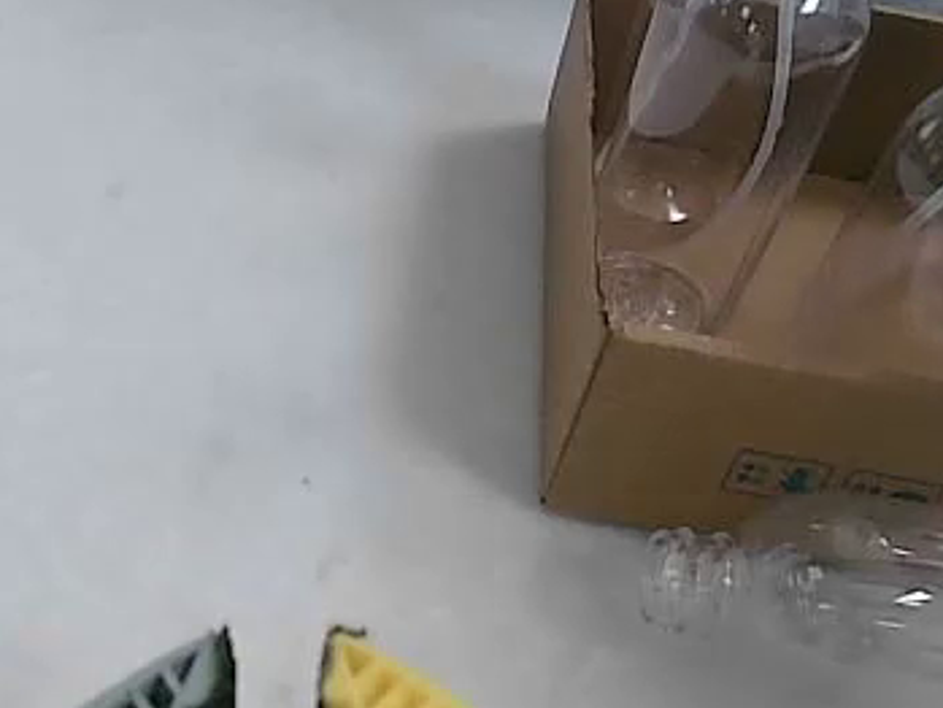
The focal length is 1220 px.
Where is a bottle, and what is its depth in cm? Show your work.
Pixel: (757, 31)
Edge pixels: (654, 2), (847, 80)
Size in pixels = sqrt((847 - 654)^2 + (80 - 2)^2) = 208 px
True size: about 4.1 cm
Distance = focal length * true size / size in pixels = 1220 * 4.1 / 208 = 24.0 cm
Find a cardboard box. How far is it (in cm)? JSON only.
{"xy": [666, 428], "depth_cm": 23.4}
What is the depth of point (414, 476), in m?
0.26
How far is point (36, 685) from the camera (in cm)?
21.5
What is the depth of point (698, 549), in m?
0.25
